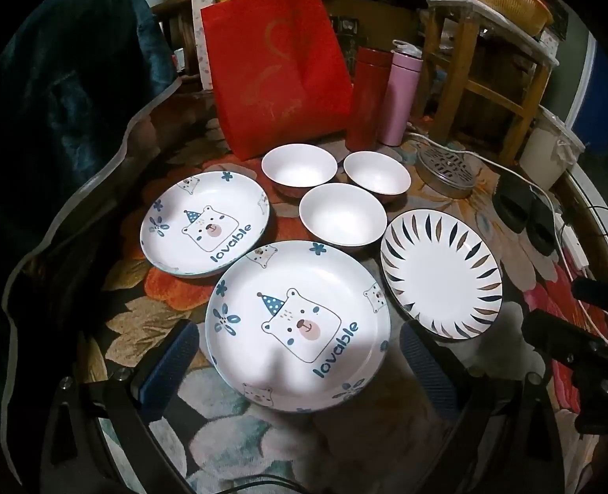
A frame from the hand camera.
point (413, 202) distance from lens	38.9 centimetres.
camera-to-point (100, 186) distance	32.7 centimetres.
point (353, 220) distance from viewpoint	32.9 centimetres.
depth at point (352, 432)	19.0 centimetres.
point (329, 306) camera distance	26.6 centimetres.
point (426, 437) z-depth	17.9 centimetres.
estimated depth of point (470, 81)	36.8 centimetres.
Euclidean point (470, 81)–point (352, 432)	70.3 centimetres.
